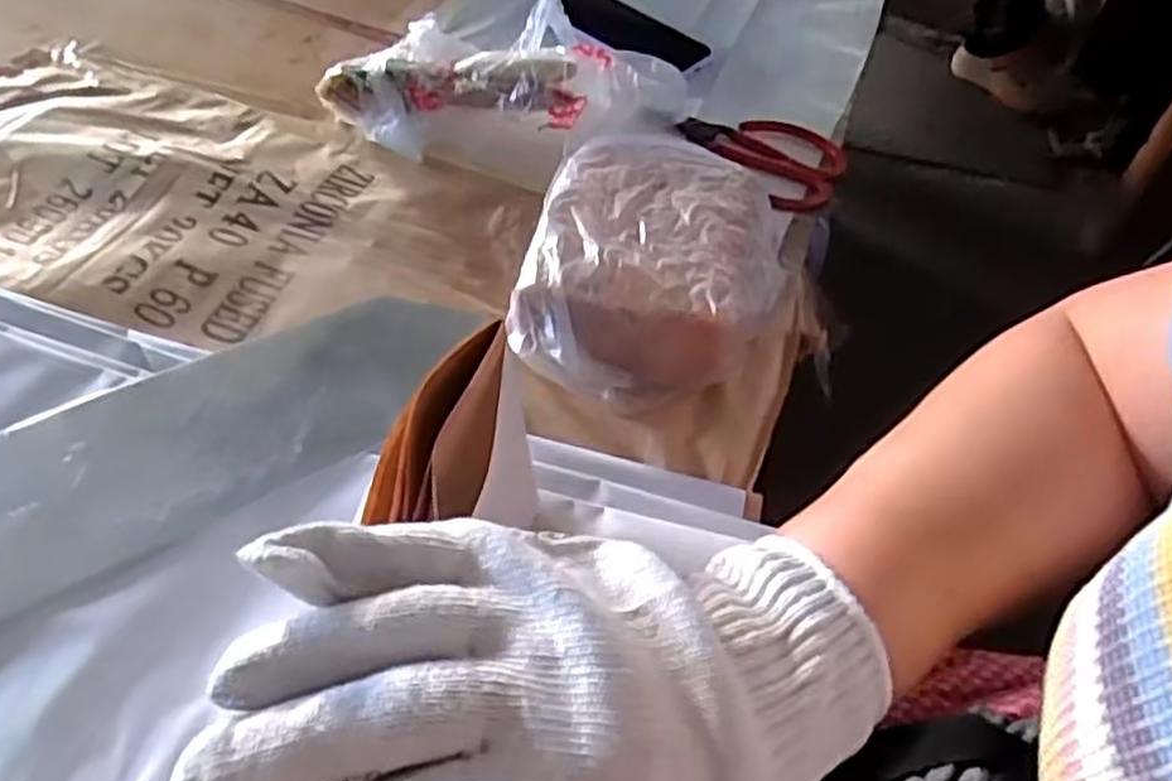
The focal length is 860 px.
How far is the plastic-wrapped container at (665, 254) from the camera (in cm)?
51.2
